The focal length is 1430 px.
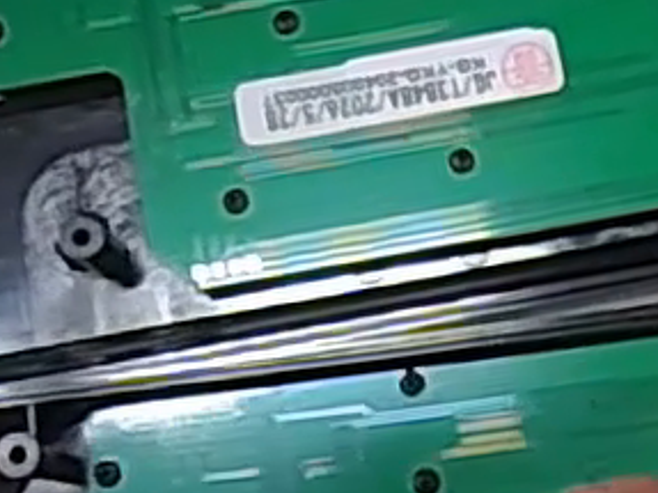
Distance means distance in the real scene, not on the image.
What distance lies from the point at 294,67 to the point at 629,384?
6.8 centimetres

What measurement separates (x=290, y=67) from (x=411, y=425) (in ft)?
0.185

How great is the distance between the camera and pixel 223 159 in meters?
0.215

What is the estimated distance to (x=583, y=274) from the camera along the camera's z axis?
0.715 ft

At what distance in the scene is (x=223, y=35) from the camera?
0.217m

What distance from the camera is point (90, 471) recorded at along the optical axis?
209 millimetres

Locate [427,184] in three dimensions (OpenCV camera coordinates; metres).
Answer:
(0.015, -0.009, 0.212)

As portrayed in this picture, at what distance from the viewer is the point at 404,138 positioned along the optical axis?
0.213m

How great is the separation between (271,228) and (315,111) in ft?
0.062

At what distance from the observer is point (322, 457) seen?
0.207 m

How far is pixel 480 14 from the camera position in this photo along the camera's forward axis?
21.6 centimetres

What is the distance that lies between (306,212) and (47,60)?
0.046 meters

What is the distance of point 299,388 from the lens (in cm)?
20.9

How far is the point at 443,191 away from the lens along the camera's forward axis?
21.2 cm

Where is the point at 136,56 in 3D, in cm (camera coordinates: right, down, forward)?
(-2.9, -2.9, 21.8)

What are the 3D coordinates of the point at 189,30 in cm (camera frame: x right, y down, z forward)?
(-2.1, -3.3, 21.8)

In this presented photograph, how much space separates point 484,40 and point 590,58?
0.053 ft
